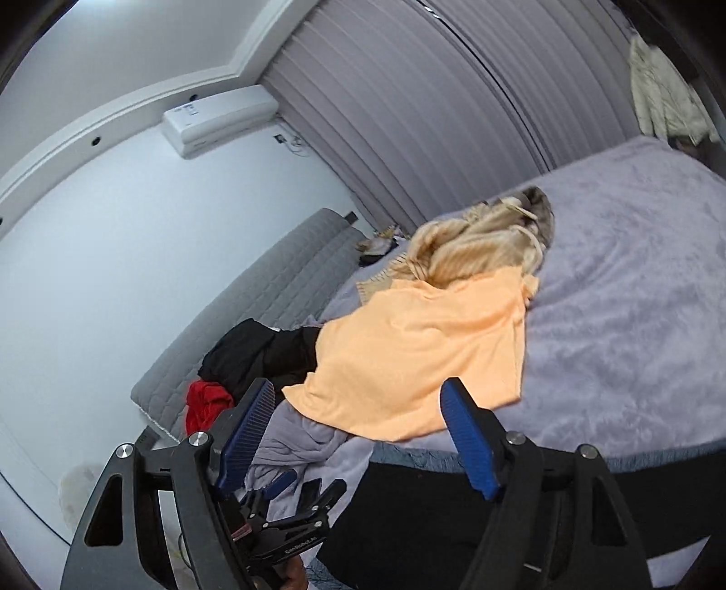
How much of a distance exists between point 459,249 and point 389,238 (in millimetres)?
917

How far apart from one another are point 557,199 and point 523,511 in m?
1.197

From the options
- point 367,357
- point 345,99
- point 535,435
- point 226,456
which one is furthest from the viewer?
point 345,99

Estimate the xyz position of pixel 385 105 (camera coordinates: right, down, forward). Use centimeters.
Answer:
(20.0, -137.6, 151.9)

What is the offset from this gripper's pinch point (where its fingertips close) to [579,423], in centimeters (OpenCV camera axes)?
(36.9, 15.2, 19.3)

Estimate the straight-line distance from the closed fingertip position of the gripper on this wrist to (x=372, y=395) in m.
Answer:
0.591

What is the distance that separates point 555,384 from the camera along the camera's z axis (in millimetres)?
409

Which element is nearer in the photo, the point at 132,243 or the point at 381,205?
the point at 132,243

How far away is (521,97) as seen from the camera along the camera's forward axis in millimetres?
1048

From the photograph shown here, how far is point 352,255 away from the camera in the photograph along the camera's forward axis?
172.0 centimetres

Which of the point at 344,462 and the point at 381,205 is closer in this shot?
the point at 344,462

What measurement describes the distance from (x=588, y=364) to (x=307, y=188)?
205.4 centimetres

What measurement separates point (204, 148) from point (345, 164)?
1.121 metres

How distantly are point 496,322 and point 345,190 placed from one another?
6.465 feet

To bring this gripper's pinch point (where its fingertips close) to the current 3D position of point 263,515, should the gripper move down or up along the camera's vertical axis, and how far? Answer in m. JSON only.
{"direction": "down", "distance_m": 0.202}

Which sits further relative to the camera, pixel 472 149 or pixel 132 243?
pixel 472 149

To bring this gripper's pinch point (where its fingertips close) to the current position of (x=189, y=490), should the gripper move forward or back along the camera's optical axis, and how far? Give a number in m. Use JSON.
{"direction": "back", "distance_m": 0.079}

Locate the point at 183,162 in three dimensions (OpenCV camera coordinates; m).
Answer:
(-1.112, -0.950, 1.373)

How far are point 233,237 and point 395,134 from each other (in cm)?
127.4

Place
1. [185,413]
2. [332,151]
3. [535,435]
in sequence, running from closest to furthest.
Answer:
[535,435] < [185,413] < [332,151]

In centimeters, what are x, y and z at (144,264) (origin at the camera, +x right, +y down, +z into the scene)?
(-109.8, -23.0, 113.6)

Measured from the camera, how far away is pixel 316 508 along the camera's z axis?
226mm

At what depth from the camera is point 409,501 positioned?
436mm

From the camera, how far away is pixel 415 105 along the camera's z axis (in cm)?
142.3

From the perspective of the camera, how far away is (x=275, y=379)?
88.7 cm

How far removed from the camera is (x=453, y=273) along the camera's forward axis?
34.26 inches

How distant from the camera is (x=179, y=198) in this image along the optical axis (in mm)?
1324
